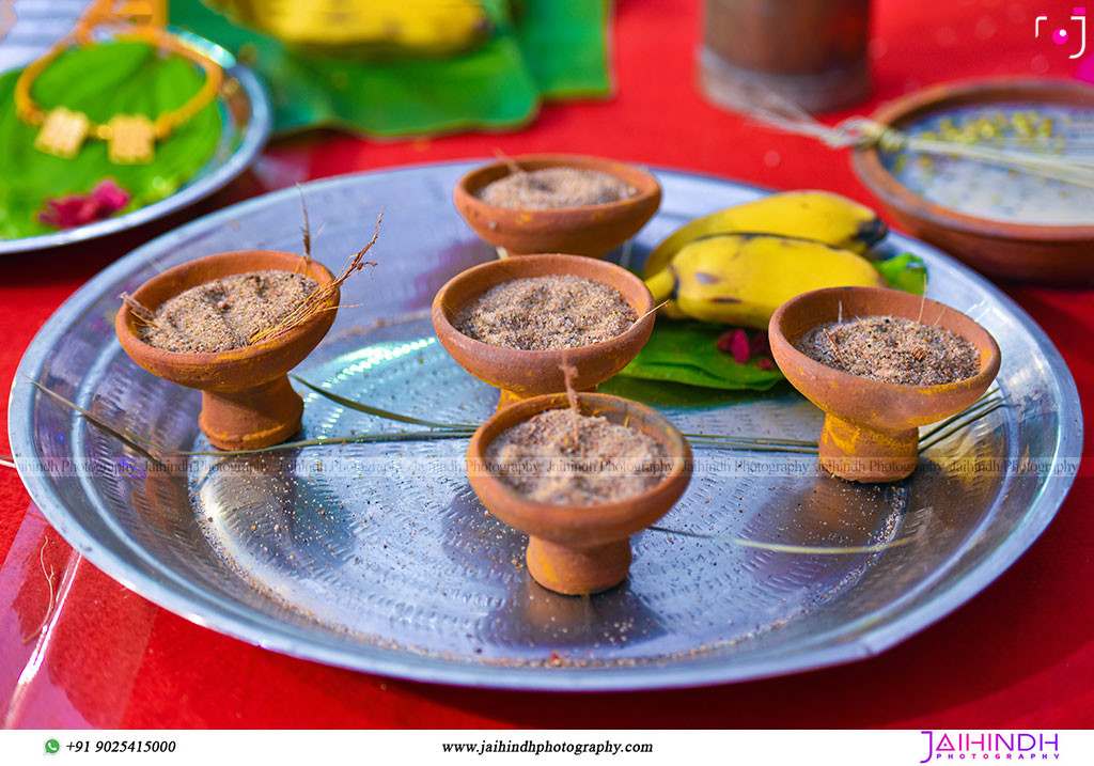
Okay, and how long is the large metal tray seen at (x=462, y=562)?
39.2cm

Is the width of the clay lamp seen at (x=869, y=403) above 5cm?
Yes

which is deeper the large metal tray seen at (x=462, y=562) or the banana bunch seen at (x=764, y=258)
The banana bunch

